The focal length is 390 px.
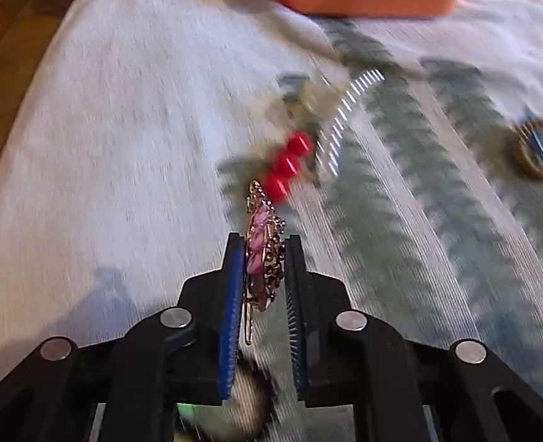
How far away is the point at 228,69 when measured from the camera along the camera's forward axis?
0.978 feet

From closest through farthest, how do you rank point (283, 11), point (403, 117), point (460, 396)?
point (460, 396) < point (403, 117) < point (283, 11)

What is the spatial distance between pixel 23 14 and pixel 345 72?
1.374 meters

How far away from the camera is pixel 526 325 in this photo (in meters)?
0.199

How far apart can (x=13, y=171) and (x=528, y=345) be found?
39.4 centimetres

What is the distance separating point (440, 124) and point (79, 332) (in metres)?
0.290

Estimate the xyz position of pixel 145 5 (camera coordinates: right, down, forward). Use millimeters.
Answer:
(-132, -218, 343)

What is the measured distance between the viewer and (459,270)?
22.1 cm

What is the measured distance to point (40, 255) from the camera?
228mm

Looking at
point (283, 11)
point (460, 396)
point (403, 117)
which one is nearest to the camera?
point (460, 396)

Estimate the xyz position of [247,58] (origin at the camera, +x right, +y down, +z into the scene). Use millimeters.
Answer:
(-20, -135, 305)

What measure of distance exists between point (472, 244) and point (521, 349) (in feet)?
0.252

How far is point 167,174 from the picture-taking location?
9.91 inches

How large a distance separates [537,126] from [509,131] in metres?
0.024

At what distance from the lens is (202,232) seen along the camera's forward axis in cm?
23.6

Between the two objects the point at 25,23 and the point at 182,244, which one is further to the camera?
the point at 25,23

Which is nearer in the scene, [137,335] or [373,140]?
[137,335]

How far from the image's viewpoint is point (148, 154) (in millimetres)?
259

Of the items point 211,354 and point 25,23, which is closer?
point 211,354

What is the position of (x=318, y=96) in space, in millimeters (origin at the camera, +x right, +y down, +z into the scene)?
(34, -87, 263)

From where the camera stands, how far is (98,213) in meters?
0.238

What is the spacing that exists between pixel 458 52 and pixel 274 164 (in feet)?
0.682

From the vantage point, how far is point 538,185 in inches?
9.31
